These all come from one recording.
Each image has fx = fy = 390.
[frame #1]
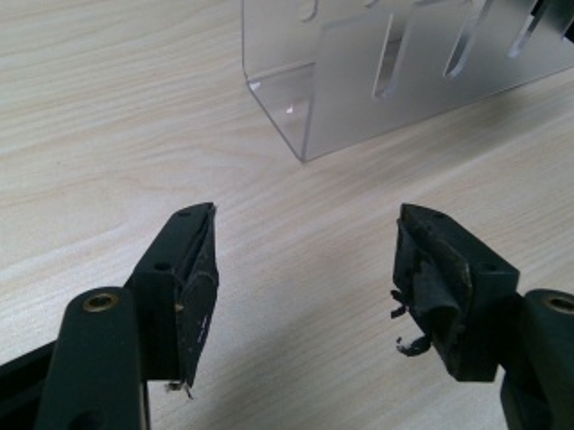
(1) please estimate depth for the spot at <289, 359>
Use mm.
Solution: ~136mm
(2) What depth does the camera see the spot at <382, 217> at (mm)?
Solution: ~173mm
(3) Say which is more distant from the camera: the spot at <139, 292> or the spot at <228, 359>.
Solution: the spot at <228, 359>
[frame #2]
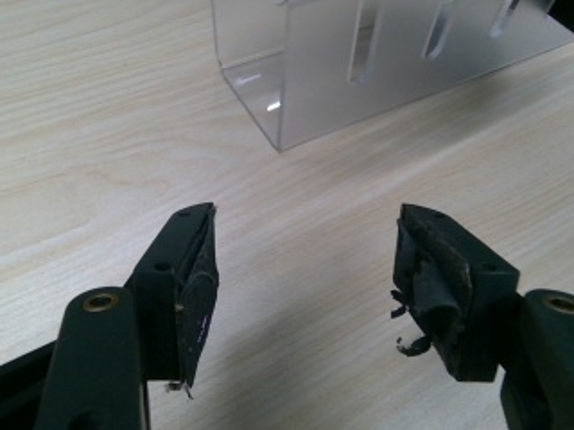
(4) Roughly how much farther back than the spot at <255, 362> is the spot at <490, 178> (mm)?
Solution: ~50mm
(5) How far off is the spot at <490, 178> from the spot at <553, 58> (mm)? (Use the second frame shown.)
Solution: ~108mm
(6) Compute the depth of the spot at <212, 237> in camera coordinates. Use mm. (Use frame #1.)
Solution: ~101mm
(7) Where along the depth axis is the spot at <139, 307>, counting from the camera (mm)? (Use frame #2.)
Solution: ~72mm
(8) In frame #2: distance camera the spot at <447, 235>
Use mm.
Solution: ~87mm
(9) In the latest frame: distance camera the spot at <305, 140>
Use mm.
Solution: ~180mm
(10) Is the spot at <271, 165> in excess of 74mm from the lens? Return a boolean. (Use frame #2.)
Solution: true
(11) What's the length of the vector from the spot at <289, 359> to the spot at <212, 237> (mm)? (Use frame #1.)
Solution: ~60mm
